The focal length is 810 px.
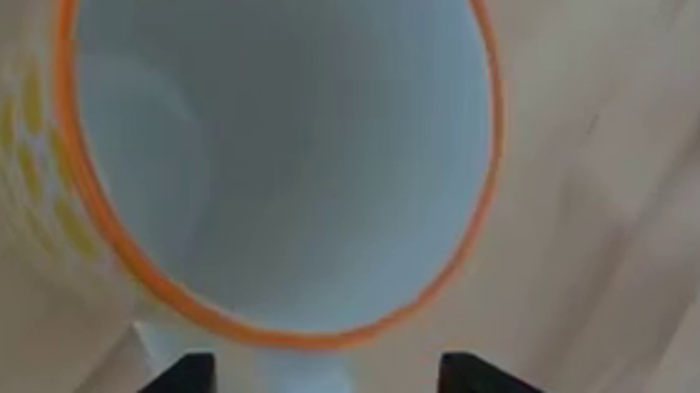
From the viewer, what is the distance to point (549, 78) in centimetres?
32.8

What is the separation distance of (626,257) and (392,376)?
0.131 meters

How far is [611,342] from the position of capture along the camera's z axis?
34.0 cm

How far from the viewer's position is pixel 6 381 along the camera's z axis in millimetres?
199

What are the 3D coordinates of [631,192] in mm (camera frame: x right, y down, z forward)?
(117, -1, 352)

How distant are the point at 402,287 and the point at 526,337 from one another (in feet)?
0.597

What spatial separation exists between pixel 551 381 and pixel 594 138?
10.0 cm

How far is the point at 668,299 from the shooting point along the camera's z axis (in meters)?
0.364

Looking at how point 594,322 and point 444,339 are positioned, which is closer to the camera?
point 444,339

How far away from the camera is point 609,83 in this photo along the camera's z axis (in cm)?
34.9

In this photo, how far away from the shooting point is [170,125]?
0.204m

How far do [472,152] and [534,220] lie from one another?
175 millimetres

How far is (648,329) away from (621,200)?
57 millimetres

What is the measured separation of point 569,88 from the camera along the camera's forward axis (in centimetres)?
33.5

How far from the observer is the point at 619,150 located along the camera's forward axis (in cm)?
35.0

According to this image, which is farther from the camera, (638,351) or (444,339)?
(638,351)

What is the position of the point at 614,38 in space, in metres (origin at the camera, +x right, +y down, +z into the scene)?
(0.108, -0.065, 0.354)

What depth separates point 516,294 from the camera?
30.9 centimetres

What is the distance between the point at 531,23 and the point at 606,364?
140 millimetres

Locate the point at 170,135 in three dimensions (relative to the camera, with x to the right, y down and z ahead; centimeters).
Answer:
(-4.6, -1.5, 20.4)
